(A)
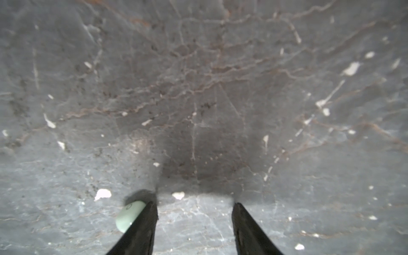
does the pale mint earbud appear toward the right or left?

Left

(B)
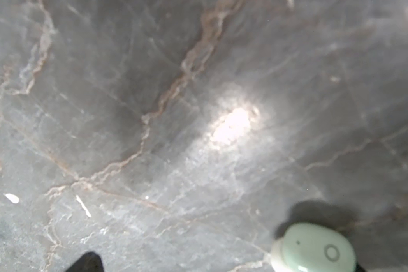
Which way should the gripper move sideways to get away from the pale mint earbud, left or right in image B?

Left

